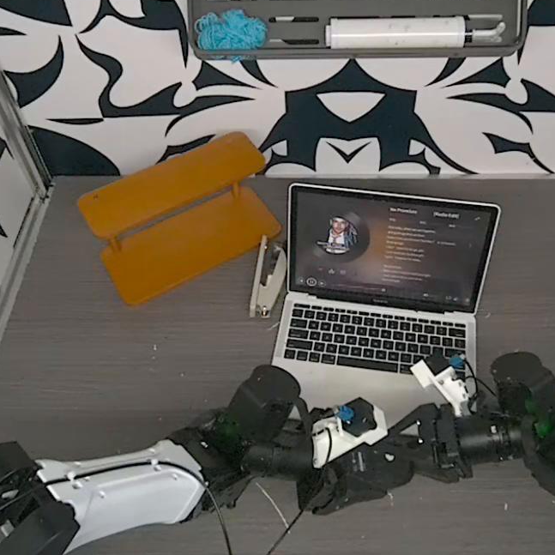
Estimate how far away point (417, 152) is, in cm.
122.1
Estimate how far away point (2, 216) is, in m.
1.116
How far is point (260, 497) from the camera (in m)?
0.856
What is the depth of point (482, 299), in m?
1.003
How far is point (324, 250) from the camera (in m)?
0.989
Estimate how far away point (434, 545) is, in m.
0.819
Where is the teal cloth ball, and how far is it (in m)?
(236, 33), 0.921 m
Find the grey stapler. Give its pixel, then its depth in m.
(271, 265), 1.070 m
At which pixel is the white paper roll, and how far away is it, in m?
(433, 36), 0.915 m
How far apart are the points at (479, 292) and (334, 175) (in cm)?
38.7
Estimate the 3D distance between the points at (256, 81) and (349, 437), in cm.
64.8
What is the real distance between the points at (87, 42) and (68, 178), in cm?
29.8
